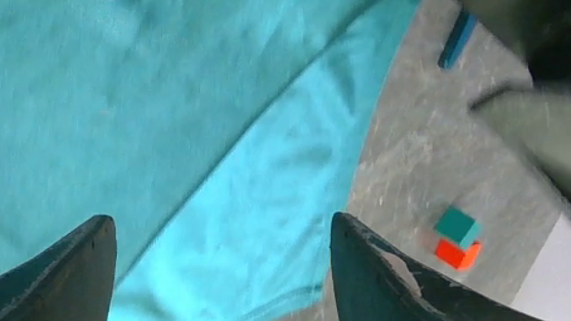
### Relative to the gripper, is the cloth at (146,58) on the left? (yes/no)
yes

### You're trying to reach the teal cube at (457,225). Move left or right?
right

### how far do I still have to push forward to be even with the teal cube at (457,225)
164 mm

### What's the approach-axis offset to the cloth at (146,58) from the fingertips?
84 mm

